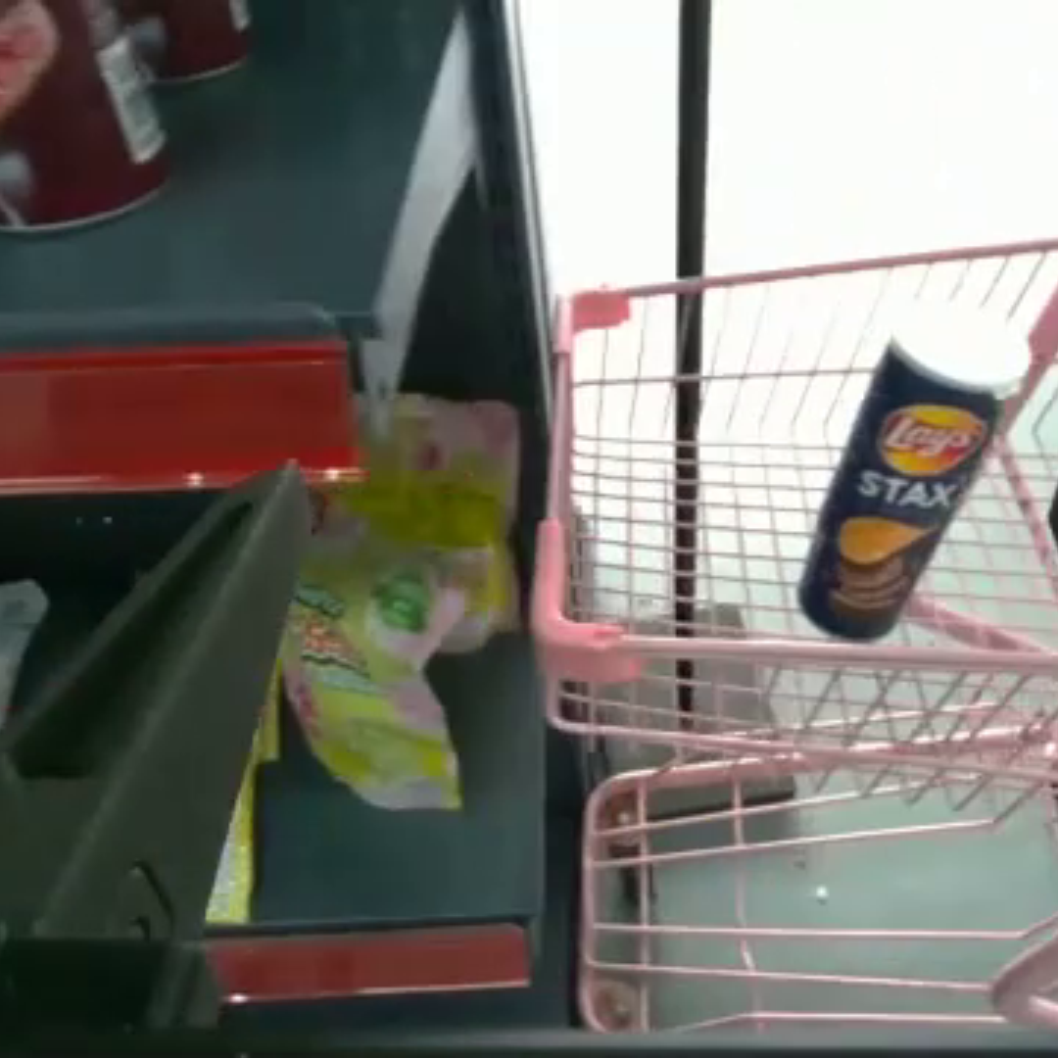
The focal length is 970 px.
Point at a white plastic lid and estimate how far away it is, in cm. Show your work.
Pixel: (962, 342)
Edges: (895, 331), (1027, 361)
Span in the image = √((1027 − 895)² + (361 − 331)²) = 135 px
Real span ≈ 6.3 cm
Distance = focal length × real span / span in the image = 970 × 6.3 / 135 = 45.3 cm
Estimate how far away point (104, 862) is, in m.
0.074
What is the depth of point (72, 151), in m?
0.285
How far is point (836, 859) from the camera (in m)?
1.086
